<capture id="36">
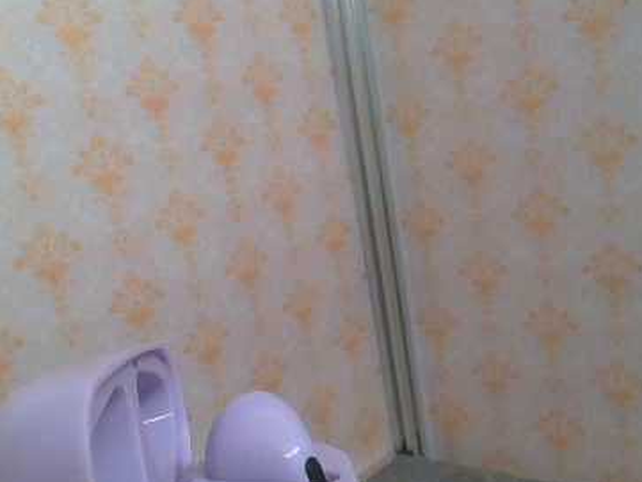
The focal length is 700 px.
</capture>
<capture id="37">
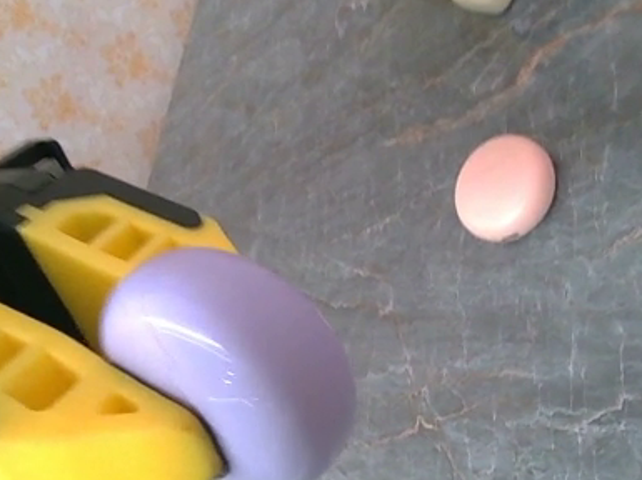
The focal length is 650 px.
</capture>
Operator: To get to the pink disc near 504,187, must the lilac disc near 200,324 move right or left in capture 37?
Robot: right
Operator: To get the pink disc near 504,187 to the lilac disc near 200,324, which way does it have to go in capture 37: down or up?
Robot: down
